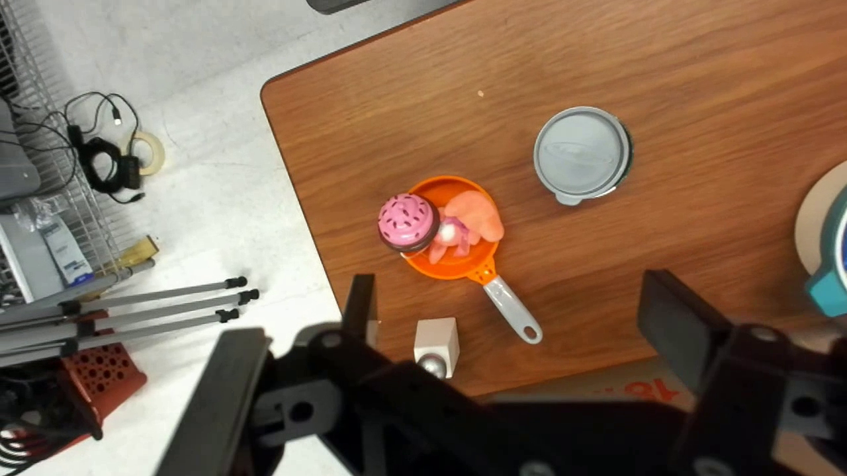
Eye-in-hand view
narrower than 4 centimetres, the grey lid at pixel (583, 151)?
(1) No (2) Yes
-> (1)
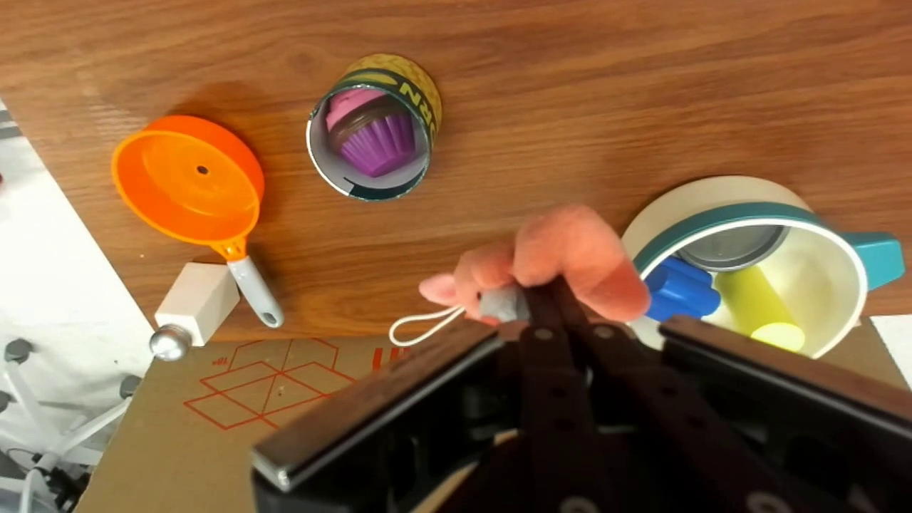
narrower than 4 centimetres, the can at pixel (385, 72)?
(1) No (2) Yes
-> (1)
